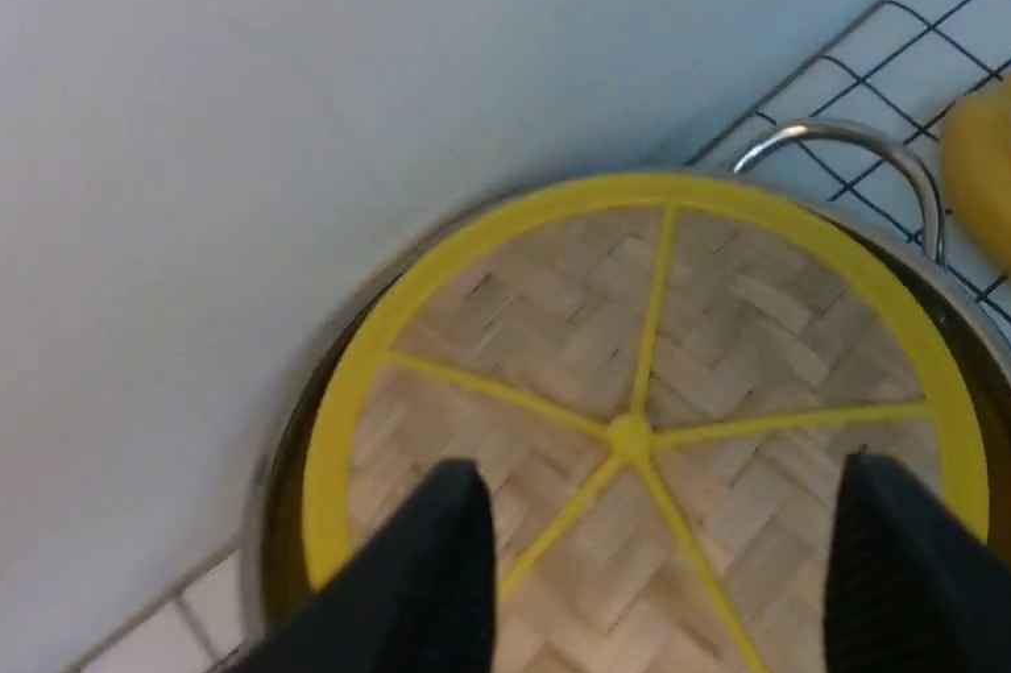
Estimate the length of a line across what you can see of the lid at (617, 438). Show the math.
Actual size ≈ 21.8 cm
Edges: (309, 440), (979, 437)
Size in pixels = √((979 - 309)² + (440 - 437)²) = 670 px
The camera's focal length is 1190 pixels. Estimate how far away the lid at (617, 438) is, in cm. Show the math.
Distance from the camera = focal length × actual size / size in pixels = 1190 × 21.8 / 670 = 38.7 cm
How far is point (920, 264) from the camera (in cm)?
43.5
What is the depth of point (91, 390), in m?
0.354
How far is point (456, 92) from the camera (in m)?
0.387
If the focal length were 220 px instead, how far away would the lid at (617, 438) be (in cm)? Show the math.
Distance from the camera = focal length × actual size / size in pixels = 220 × 21.8 / 670 = 7.2 cm
